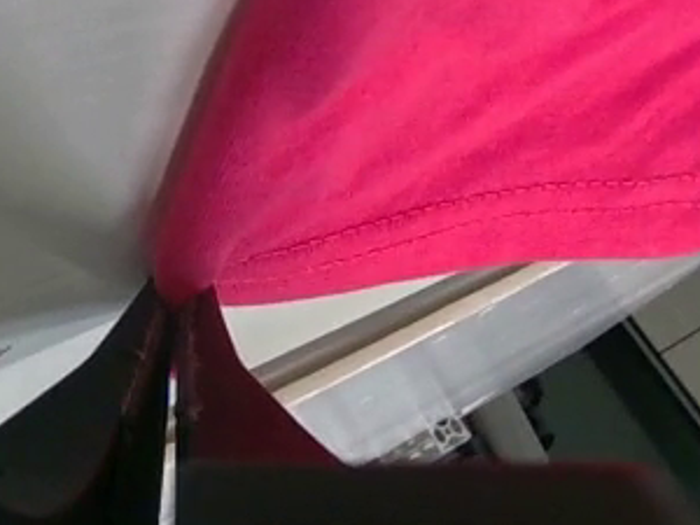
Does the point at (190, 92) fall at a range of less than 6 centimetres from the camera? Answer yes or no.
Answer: No.
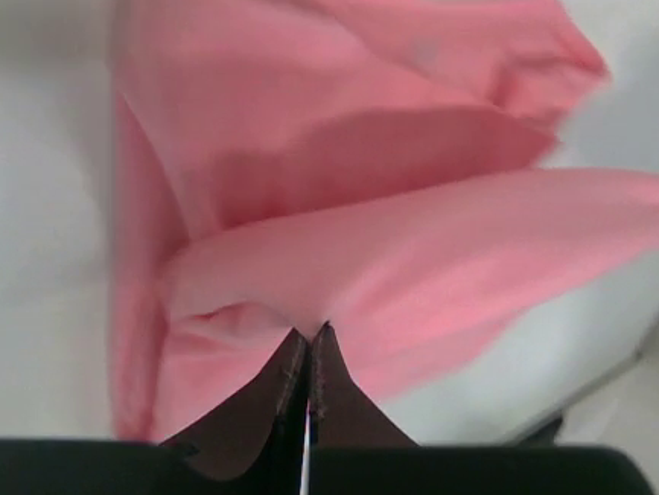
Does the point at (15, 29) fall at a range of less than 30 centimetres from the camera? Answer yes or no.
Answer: Yes.
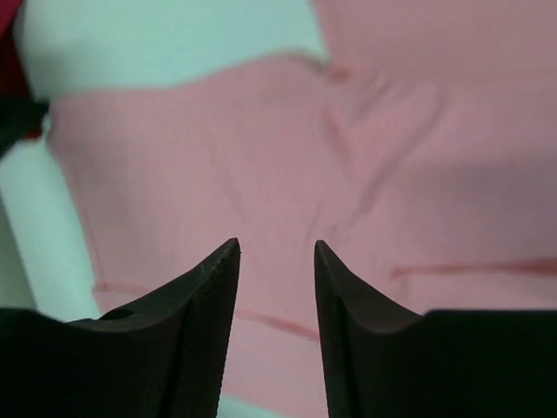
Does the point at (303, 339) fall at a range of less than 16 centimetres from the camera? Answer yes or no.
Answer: No.
